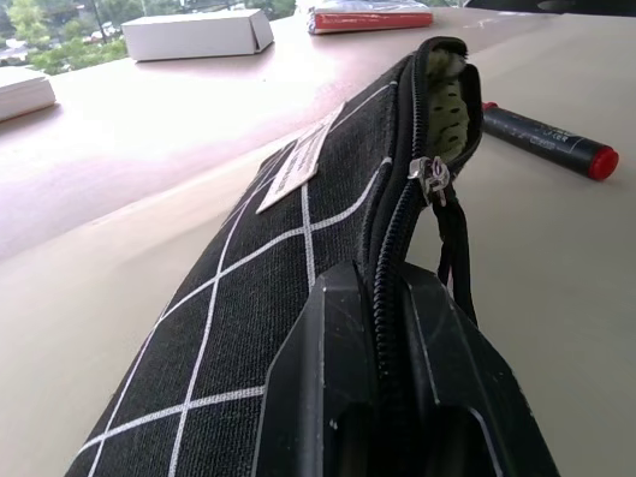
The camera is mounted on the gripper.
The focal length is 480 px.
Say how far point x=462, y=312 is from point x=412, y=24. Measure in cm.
Roughly 59.8 centimeters in a straight line.
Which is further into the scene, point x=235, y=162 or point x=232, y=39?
Farther: point x=232, y=39
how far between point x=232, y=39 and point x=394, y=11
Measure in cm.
Roughly 20.4 centimeters.
